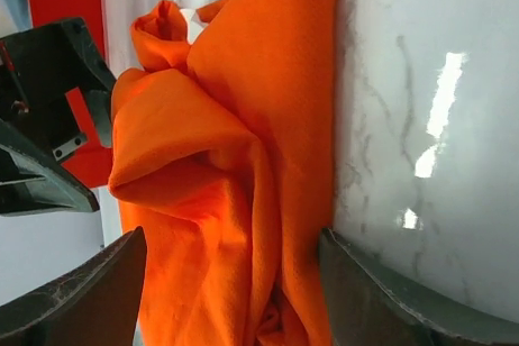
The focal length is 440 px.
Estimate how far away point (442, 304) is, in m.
0.085
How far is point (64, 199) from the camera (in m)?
0.268
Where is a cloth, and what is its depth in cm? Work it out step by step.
Pixel: (222, 172)
Edges: (112, 192), (331, 195)
Apparent size = √((331 - 112)² + (195 - 192)²) = 219 px
Real size ≈ 7.7 cm
Distance from the camera = focal length · real size / apparent size = 440 · 7.7 / 219 = 15.5 cm
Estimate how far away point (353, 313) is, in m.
0.110
